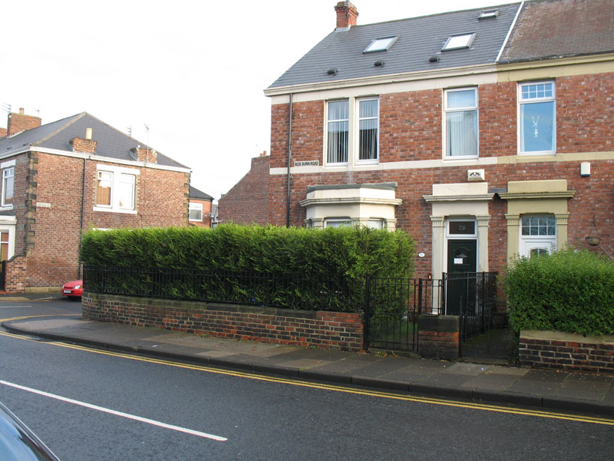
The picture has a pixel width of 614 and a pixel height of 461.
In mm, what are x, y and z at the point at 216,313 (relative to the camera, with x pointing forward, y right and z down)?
(12682, -2092, 1920)

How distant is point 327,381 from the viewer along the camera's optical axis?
28.9 feet

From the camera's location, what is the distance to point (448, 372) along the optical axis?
8951 mm

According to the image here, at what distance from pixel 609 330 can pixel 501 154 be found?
26.1 feet

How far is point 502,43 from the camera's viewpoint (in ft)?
54.1

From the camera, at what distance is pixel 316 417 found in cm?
661

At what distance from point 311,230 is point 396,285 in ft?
6.89

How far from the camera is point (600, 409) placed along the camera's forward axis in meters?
6.92

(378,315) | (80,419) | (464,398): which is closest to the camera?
(80,419)

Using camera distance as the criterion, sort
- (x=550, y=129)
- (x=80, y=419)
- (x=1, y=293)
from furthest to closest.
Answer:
(x=1, y=293) > (x=550, y=129) > (x=80, y=419)

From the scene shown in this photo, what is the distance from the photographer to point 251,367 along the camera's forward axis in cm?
956

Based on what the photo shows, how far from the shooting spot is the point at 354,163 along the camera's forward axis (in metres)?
17.5

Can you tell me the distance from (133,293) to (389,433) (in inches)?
399

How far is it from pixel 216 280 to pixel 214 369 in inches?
137

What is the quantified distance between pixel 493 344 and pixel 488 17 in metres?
12.0

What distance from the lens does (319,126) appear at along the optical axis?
1804 centimetres

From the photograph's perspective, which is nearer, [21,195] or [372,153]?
[372,153]

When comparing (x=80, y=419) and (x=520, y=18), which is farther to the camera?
(x=520, y=18)

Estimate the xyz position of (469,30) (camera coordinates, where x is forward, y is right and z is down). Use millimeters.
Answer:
(18285, 5402, -6646)

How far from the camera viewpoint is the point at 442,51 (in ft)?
57.1

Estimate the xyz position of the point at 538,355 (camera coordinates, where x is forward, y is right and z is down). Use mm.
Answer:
(9131, 3850, 2081)

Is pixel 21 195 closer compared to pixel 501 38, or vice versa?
pixel 501 38

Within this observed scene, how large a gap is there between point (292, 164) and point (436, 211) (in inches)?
199
